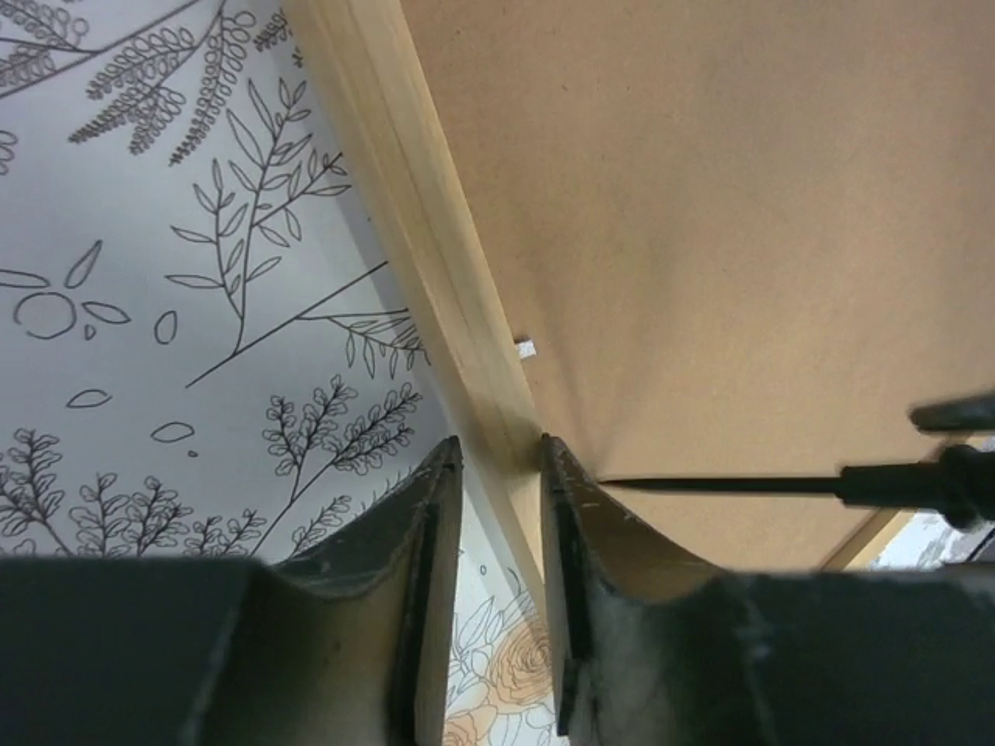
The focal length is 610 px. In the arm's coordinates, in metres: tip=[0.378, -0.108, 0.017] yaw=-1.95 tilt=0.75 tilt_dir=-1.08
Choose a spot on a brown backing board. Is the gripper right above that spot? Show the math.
Brown backing board: pixel (731, 198)
Going straight down, the gripper lands at: (498, 455)
Gap right in the picture: about 0.080 m
Gap up in the picture: about 0.060 m
Picture right, in the arm's axes = (cos(yaw), sin(yaw)) = (cos(-1.95), sin(-1.95)) = (-0.370, -0.929)
Picture up, in the arm's axes = (-sin(yaw), cos(yaw)) = (0.929, -0.370)
Move = gap right * picture right + gap up * picture up = 0.080 * (-0.370, -0.929) + 0.060 * (0.929, -0.370) = (0.026, -0.097) m
New position = tip + move = (0.378, -0.108) + (0.026, -0.097) = (0.404, -0.205) m
Length of the move = sqrt(0.026^2 + (-0.097)^2) = 0.100 m
Lined up (within 0.02 m)? 0.100 >= 0.02, so no
